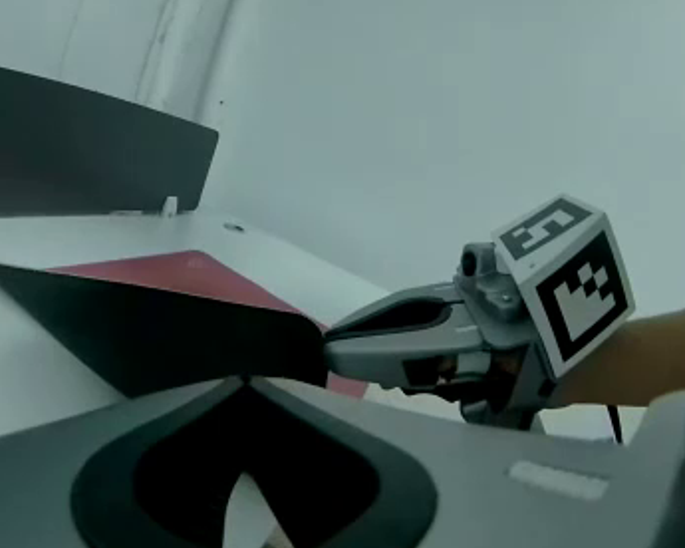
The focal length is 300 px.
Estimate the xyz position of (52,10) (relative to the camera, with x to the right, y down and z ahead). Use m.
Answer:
(-0.482, -0.486, 0.244)

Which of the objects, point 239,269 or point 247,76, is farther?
point 247,76

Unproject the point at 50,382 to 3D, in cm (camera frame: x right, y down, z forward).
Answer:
(-22.8, 10.1, 16.4)

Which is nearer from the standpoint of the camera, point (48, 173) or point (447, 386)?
point (447, 386)

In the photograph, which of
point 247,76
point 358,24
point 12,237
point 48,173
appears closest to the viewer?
point 12,237

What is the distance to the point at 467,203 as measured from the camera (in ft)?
2.638

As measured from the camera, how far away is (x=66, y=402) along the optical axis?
0.162 m

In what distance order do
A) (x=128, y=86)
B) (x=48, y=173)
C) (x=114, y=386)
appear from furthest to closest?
1. (x=128, y=86)
2. (x=48, y=173)
3. (x=114, y=386)

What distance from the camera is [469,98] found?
29.39 inches

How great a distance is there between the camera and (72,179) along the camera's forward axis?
376 mm

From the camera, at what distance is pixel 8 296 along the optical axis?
19.1 cm

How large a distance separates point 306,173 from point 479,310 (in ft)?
2.529

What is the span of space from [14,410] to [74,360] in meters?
0.075

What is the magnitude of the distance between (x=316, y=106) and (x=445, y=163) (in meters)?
0.404

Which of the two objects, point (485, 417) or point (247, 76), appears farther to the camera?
point (247, 76)

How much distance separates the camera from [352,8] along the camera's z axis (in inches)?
29.11

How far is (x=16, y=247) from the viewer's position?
256mm

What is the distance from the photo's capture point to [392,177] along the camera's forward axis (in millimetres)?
830

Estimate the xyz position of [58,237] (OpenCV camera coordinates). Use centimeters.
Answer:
(-44.8, -5.0, 33.5)

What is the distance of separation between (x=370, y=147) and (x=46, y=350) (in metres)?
0.848

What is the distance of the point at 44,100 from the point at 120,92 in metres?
0.266

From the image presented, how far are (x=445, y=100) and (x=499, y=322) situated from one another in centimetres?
77.8

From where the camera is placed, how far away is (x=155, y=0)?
0.428 metres
